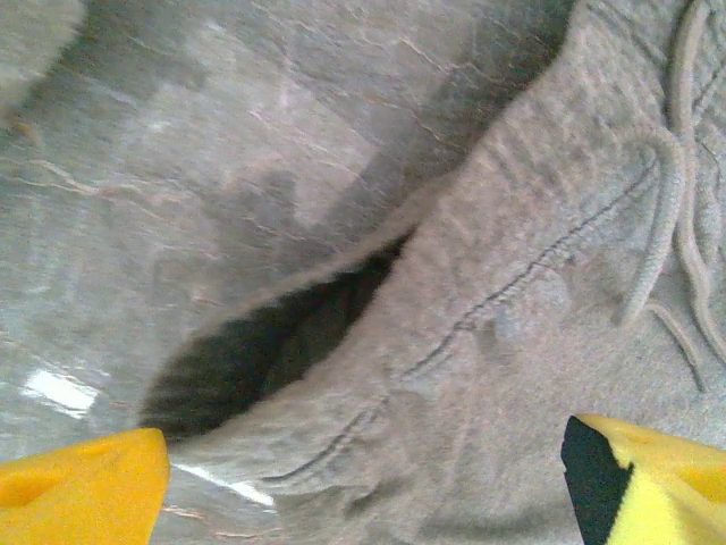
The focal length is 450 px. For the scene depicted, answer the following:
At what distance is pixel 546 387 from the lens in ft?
0.635

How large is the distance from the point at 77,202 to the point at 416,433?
14.6cm

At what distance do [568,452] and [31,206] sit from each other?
0.169 meters

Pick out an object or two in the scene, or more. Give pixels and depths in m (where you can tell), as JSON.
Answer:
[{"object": "drawstring", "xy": [664, 204], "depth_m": 0.185}, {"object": "waistband", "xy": [442, 273]}]

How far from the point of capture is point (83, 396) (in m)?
0.156

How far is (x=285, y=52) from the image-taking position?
0.154 m

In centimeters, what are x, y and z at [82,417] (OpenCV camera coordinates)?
(-9.8, 5.1, 15.7)

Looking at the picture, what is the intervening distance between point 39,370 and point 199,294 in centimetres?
5.9

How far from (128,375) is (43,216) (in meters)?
0.060

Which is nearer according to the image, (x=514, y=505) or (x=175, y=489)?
(x=175, y=489)

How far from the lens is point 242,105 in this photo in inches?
6.03

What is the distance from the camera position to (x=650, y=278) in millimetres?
194

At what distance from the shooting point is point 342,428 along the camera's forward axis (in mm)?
143

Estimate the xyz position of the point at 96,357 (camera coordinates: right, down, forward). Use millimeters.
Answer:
(-91, 29, 155)

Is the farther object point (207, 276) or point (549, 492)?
point (549, 492)

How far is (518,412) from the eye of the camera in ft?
0.631

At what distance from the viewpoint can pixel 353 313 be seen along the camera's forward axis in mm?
167
